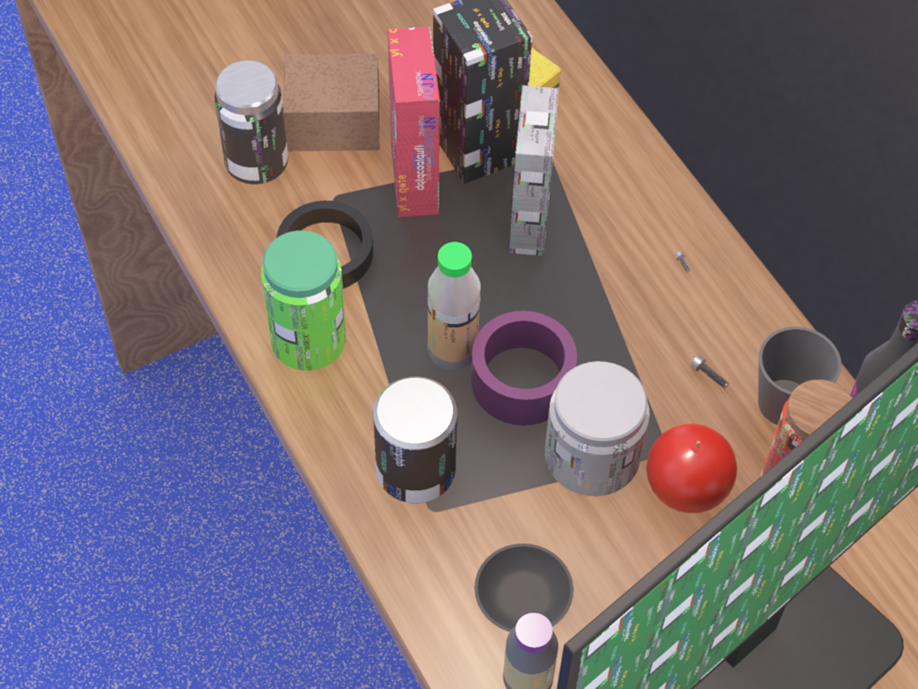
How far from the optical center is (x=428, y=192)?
1742 millimetres

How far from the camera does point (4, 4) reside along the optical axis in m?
3.05

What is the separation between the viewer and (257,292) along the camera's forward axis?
67.73 inches

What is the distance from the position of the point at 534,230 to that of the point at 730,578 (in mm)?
587

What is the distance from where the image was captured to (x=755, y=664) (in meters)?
1.50

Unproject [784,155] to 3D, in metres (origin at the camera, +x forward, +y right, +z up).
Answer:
(2.099, 0.394, 0.229)

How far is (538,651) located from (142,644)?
1.12 meters

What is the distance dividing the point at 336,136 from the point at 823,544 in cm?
70.7

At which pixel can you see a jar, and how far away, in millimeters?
(304,300), 1569 millimeters

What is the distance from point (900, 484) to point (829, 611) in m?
0.17

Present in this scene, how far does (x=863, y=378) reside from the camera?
1.51m

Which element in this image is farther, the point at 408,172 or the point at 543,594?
the point at 408,172

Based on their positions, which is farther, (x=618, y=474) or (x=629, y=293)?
(x=629, y=293)

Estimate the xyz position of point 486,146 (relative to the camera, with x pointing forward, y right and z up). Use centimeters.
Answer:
(176.1, 2.8, 20.1)

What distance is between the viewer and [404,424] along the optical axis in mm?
1514

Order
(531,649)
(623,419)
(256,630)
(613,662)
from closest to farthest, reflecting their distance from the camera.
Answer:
(613,662)
(531,649)
(623,419)
(256,630)

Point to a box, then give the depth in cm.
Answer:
[533,169], 163.3 cm

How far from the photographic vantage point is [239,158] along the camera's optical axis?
5.750 feet

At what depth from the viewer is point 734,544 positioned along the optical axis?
114.7 centimetres
